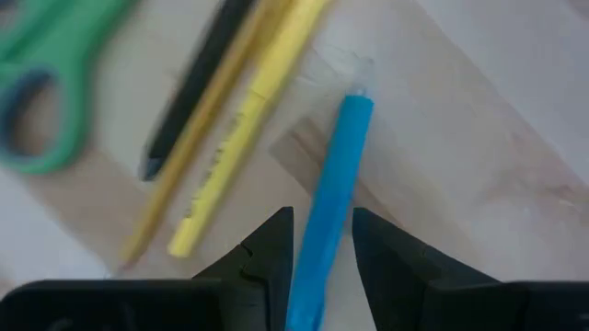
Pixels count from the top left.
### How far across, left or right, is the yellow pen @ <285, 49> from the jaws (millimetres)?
Left by 14 mm

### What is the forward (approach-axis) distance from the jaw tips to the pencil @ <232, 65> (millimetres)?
32 mm

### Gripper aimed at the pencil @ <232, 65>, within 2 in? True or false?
False

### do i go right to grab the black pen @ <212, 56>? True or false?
False

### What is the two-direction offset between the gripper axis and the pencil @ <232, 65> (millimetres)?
Left by 36 mm and up by 52 mm

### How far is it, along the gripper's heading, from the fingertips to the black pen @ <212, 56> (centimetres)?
3.5 cm

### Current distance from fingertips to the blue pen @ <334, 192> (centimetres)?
1.4 cm

